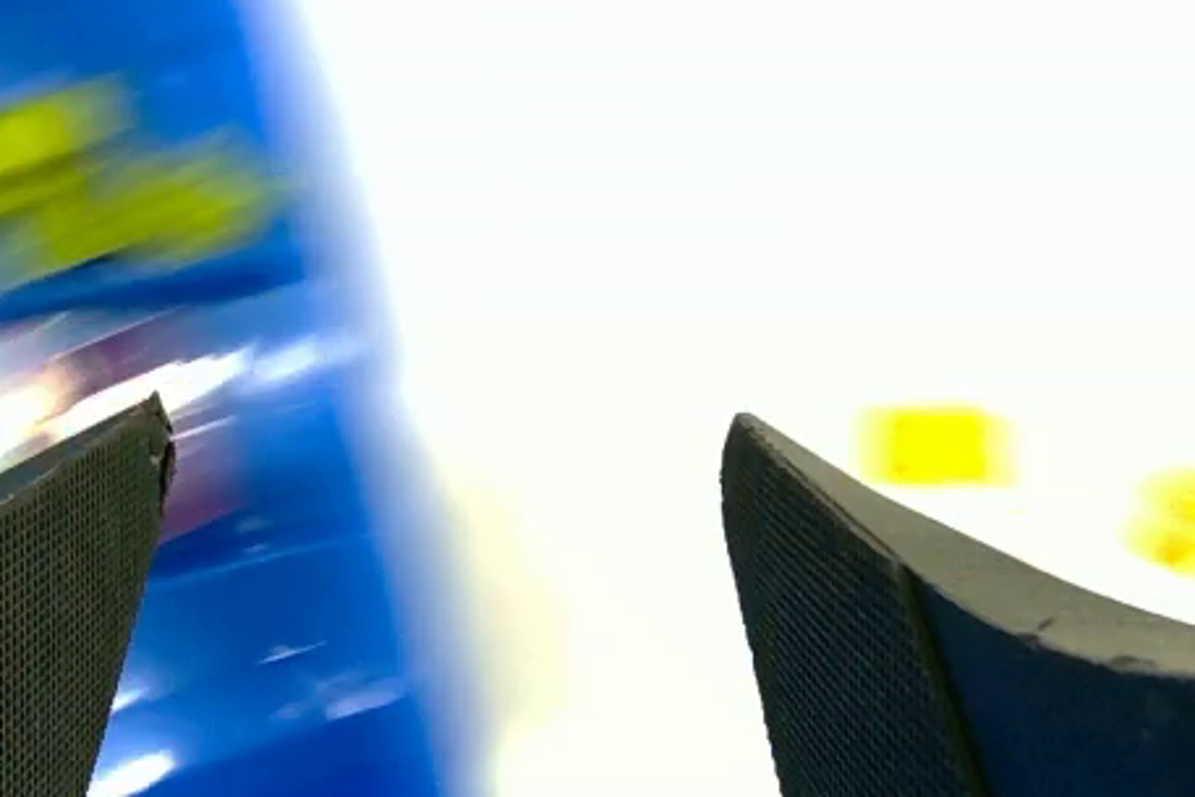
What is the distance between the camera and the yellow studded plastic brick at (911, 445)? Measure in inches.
16.8 in.
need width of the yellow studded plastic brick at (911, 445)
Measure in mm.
32 mm.
